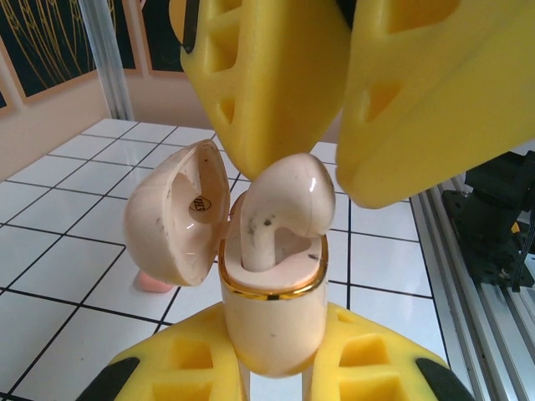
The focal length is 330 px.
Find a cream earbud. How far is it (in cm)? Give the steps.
Position in the image: (290, 196)
Opposite edges: (241, 236), (329, 179)
Size in the image = √((329 - 241)² + (236 - 179)²) = 105 px
Actual size ≈ 1.9 cm
Depth = focal length × actual size / size in the image = 330 × 1.9 / 105 = 6.0 cm
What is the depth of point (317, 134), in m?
0.09
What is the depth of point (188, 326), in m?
0.07
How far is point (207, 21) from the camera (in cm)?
7.6
